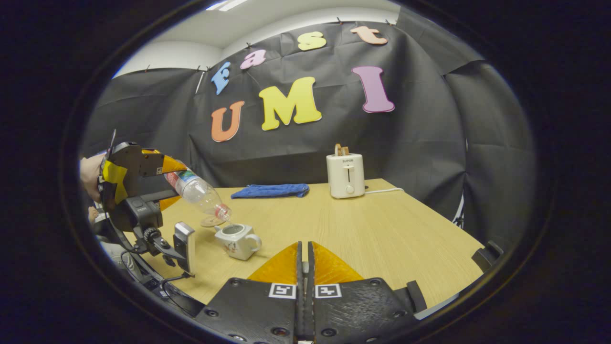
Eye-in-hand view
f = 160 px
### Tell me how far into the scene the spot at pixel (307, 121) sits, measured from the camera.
The camera is separated from the spot at pixel (307, 121) by 0.734 meters.

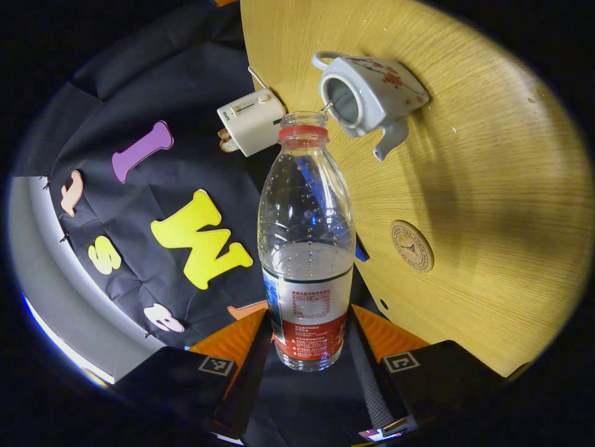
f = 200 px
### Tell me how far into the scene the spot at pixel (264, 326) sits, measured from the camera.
The camera is separated from the spot at pixel (264, 326) by 0.116 meters.

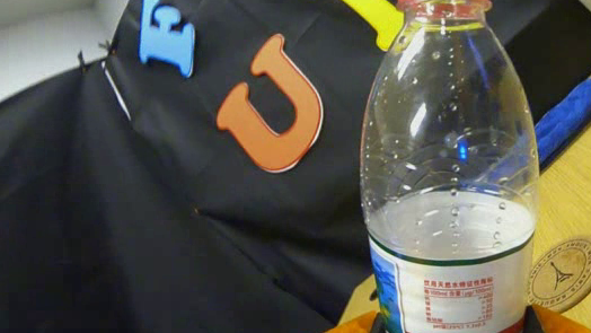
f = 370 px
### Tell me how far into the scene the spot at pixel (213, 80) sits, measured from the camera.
The camera is separated from the spot at pixel (213, 80) by 0.872 meters.

